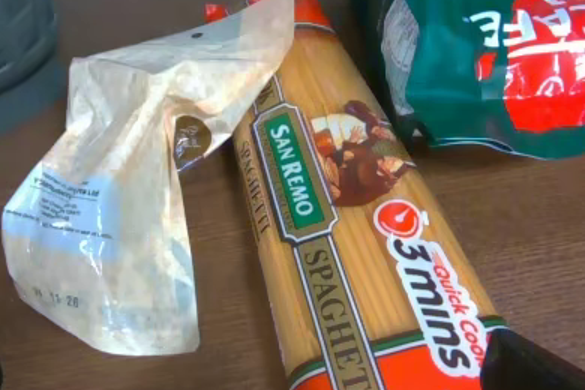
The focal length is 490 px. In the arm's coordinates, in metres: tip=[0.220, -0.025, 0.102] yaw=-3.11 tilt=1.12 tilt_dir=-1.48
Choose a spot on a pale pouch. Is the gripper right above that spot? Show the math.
Pale pouch: at (164, 92)
Going straight down, the gripper lands: below the image
Error right in the image ≈ -0.044 m
Error up in the image ≈ 0.139 m
Image right, in the arm's axes = (cos(yaw), sin(yaw)) = (cos(-3.11), sin(-3.11)) = (-1.000, -0.032)
Image up, in the arm's axes = (-sin(yaw), cos(yaw)) = (0.032, -1.000)
Move = error right × image right + error up × image up = -0.044 × (-1.000, -0.032) + 0.139 × (0.032, -1.000) = (0.048, -0.138) m
New position = tip + move = (0.220, -0.025) + (0.048, -0.138) = (0.268, -0.163) m
Length of the move = √(0.048² + (-0.138)²) = 0.146 m
Lined up (within 0.02 m)? 0.146 ≥ 0.02, so no
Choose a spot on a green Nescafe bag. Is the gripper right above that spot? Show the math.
Green Nescafe bag: at (537, 63)
Going straight down, the gripper lands: below the image
Error right in the image ≈ 0.132 m
Error up in the image ≈ 0.154 m
Image right, in the arm's axes = (cos(yaw), sin(yaw)) = (cos(-3.11), sin(-3.11)) = (-1.000, -0.032)
Image up, in the arm's axes = (-sin(yaw), cos(yaw)) = (0.032, -1.000)
Move = error right × image right + error up × image up = 0.132 × (-1.000, -0.032) + 0.154 × (0.032, -1.000) = (-0.127, -0.158) m
New position = tip + move = (0.220, -0.025) + (-0.127, -0.158) = (0.093, -0.183) m
Length of the move = √((-0.127)² + (-0.158)²) = 0.203 m
Lined up (within 0.02 m)? 0.203 ≥ 0.02, so no
